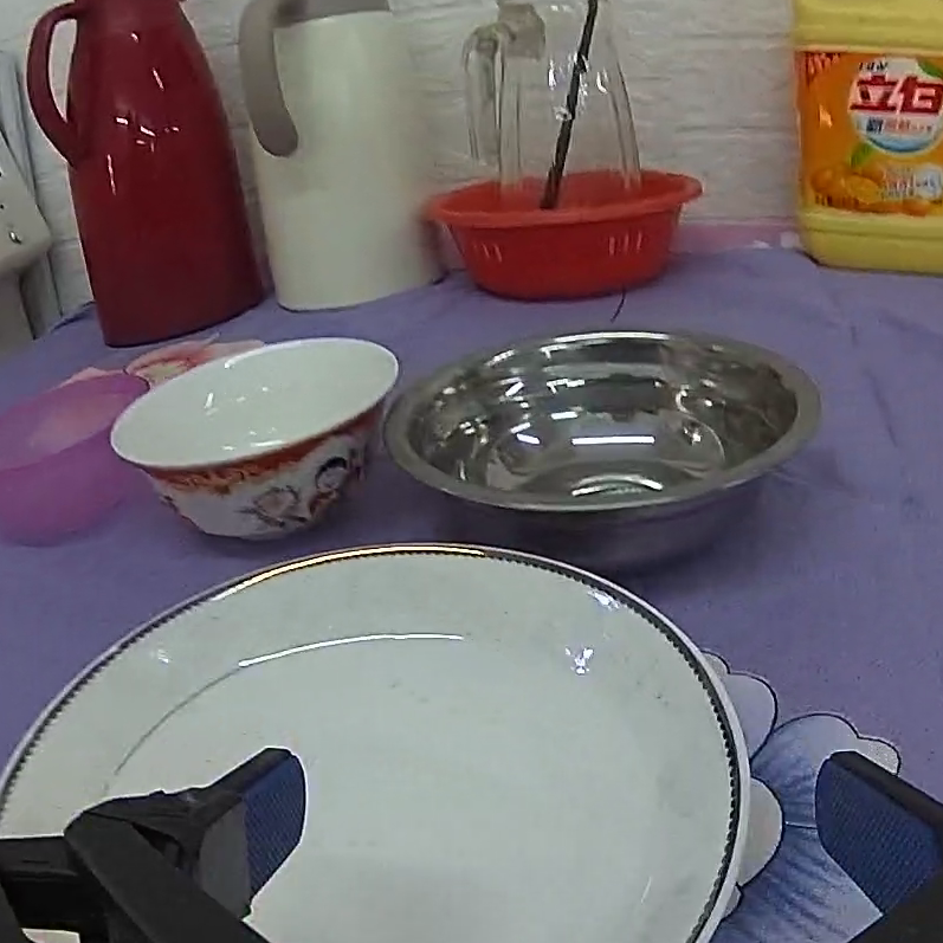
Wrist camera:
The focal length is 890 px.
Query: How far from the camera would you say the yellow detergent bottle is? In inches, please.
Result: Estimated at 19.4 inches.
Query: Depth to the plate near (522, 760), please. In inches, please.
Result: It's roughly 8.3 inches from the lens.
Query: Depth estimate for the steel bowl near (608, 450), please. In inches, please.
Result: About 12.8 inches from the camera.
Query: What's the range from the camera to the purple plastic bowl near (43, 471)? In inches, please.
Result: I'd say 12.3 inches.
Query: Estimate the physical length of the red basket from the picture. In inches, please.
Result: Approximately 5.6 inches.
